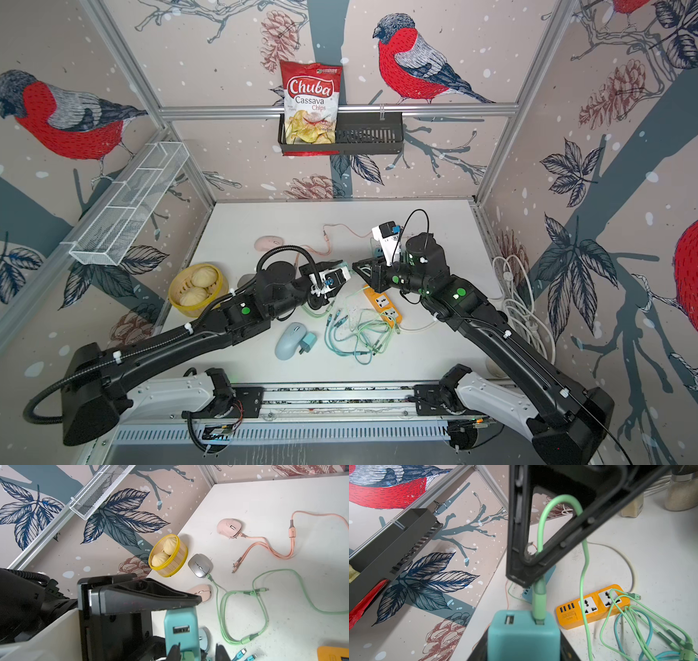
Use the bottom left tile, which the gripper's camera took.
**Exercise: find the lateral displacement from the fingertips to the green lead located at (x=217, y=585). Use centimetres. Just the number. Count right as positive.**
6

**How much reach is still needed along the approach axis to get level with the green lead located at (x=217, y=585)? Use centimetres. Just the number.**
34

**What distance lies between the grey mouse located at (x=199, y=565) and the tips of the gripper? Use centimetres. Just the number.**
45

